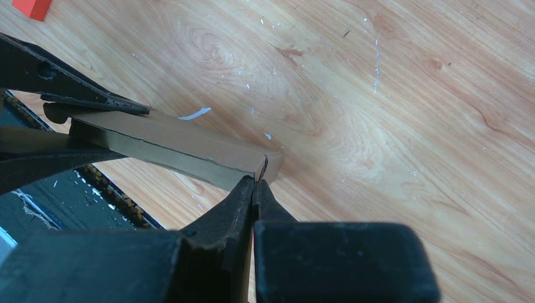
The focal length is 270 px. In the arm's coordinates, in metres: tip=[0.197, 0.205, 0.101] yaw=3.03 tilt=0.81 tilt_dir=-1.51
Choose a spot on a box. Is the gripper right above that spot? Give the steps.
Box: pixel (154, 138)
Spot straight below the gripper: (276, 163)
Gap right in the image ≈ -0.062 m
Gap up in the image ≈ 0.024 m
Image right, in the arm's axes = (cos(yaw), sin(yaw)) = (cos(3.03), sin(3.03)) = (-0.994, 0.111)
Image up, in the arm's axes = (-sin(yaw), cos(yaw)) = (-0.111, -0.994)
Move = gap right × image right + gap up × image up = -0.062 × (-0.994, 0.111) + 0.024 × (-0.111, -0.994) = (0.059, -0.031) m
Goal = tip + move = (0.197, 0.205) + (0.059, -0.031) = (0.256, 0.174) m
Length of the move = √(0.059² + (-0.031)²) = 0.067 m
Lined up (within 0.02 m)? 0.067 ≥ 0.02, so no
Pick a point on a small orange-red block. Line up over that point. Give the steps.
Small orange-red block: pixel (38, 12)
Spot straight below the gripper: (276, 163)
Gap right in the image ≈ -0.234 m
Gap up in the image ≈ 0.145 m
Image right, in the arm's axes = (cos(yaw), sin(yaw)) = (cos(3.03), sin(3.03)) = (-0.994, 0.111)
Image up, in the arm's axes = (-sin(yaw), cos(yaw)) = (-0.111, -0.994)
Move = gap right × image right + gap up × image up = -0.234 × (-0.994, 0.111) + 0.145 × (-0.111, -0.994) = (0.217, -0.170) m
Goal = tip + move = (0.197, 0.205) + (0.217, -0.170) = (0.414, 0.035) m
Length of the move = √(0.217² + (-0.170)²) = 0.276 m
Lined up before the move (within 0.02 m)? 0.276 ≥ 0.02, so no
